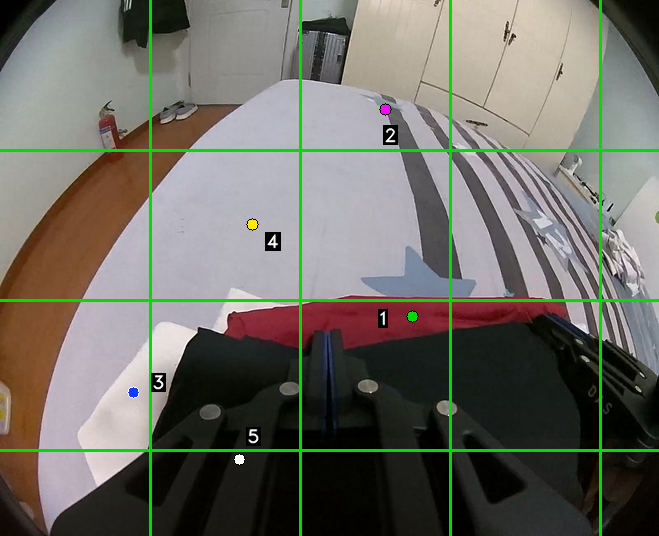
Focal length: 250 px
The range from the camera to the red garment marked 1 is 16 centimetres.
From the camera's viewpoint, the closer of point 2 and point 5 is point 5.
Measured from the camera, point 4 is 21 centimetres away.
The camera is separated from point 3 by 10 centimetres.
